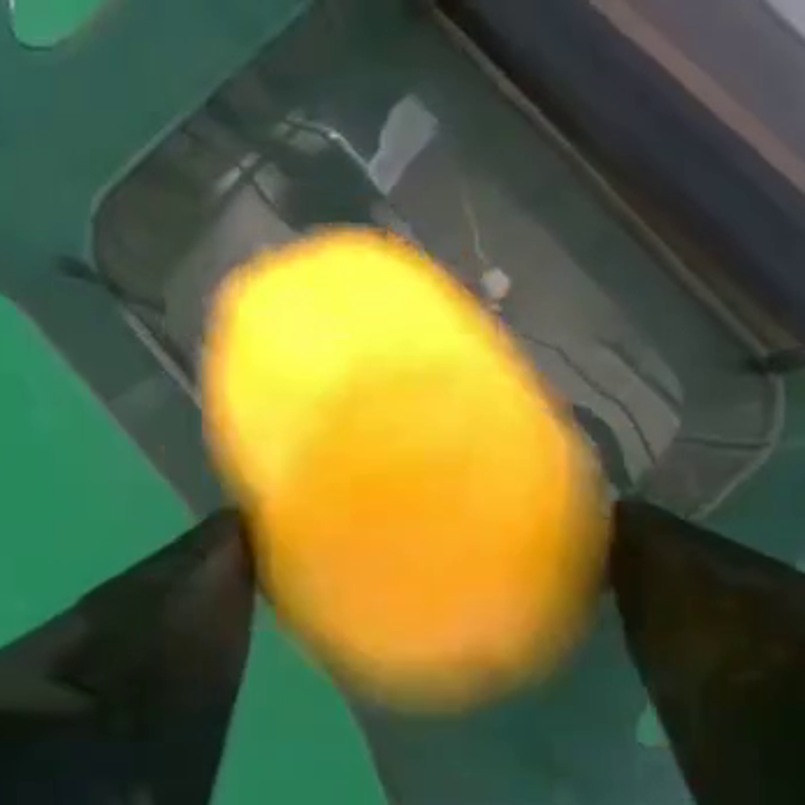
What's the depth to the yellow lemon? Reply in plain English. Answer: The distance between the lens and the yellow lemon is 4.0 inches.
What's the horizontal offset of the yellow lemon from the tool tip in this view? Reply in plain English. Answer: Taken left-right from the claw, the yellow lemon is located 0.1 inches to the left.
